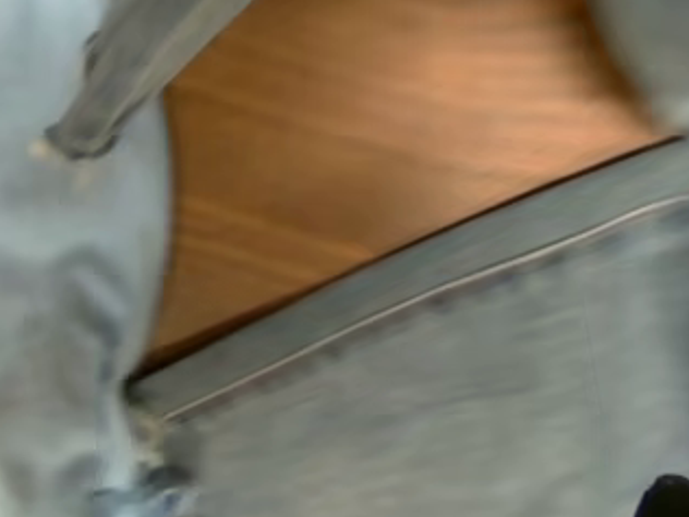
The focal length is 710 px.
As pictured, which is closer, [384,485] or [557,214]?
[557,214]

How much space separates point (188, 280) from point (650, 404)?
19.3cm

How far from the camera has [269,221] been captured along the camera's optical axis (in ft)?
0.910

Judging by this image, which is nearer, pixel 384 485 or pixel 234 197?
pixel 234 197

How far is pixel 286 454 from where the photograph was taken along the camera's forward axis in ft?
0.977

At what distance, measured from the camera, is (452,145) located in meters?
0.271

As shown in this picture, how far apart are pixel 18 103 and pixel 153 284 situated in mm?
85

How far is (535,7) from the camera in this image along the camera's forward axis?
261 millimetres

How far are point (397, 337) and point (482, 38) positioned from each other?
11.9cm

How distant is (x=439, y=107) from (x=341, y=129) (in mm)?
38

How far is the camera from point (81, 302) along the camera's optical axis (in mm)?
271

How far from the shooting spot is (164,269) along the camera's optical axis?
282 millimetres

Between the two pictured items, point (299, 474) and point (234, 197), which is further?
point (299, 474)

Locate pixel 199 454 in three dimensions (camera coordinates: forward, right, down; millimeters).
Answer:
(298, -62, 83)

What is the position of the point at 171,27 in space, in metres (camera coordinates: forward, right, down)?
(0.251, -0.063, -0.083)

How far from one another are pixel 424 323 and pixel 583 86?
0.108 m

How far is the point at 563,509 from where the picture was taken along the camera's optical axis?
302 millimetres

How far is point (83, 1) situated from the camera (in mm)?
251

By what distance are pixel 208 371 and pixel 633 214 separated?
0.586ft

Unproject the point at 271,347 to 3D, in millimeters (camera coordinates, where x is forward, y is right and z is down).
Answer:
(288, -30, 36)

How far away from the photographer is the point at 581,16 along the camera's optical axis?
26.1cm
